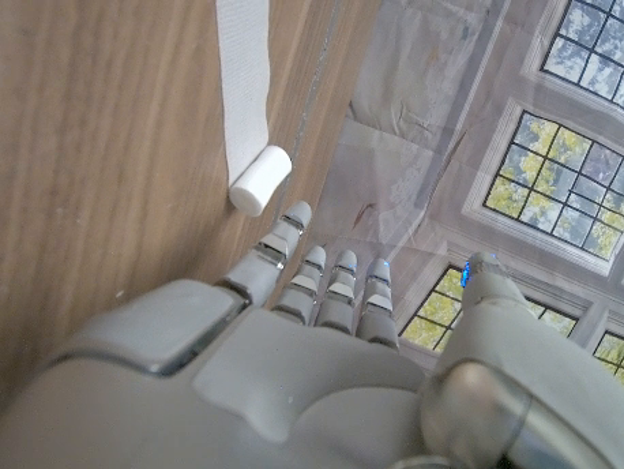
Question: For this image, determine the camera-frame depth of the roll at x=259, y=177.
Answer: 20.4 centimeters.

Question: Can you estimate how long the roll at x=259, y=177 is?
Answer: 5.6 centimeters.

